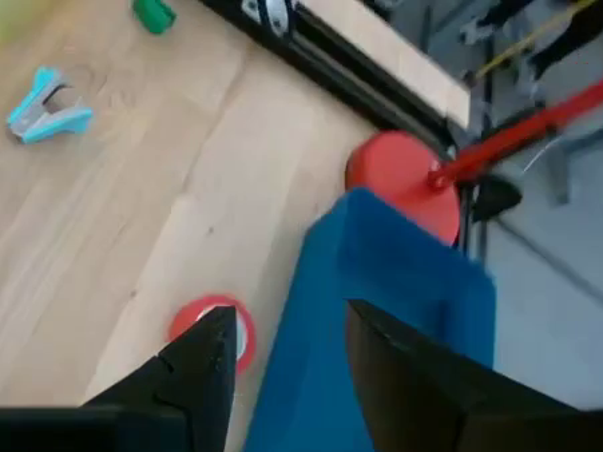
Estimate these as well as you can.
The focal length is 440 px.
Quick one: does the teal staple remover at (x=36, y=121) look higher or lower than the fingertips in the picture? higher
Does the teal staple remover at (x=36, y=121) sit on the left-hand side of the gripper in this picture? yes
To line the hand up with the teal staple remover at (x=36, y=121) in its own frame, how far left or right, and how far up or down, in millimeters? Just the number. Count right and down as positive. -160, -29
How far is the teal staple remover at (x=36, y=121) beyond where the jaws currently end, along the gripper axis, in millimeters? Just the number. 219
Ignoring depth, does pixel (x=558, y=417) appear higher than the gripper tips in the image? no
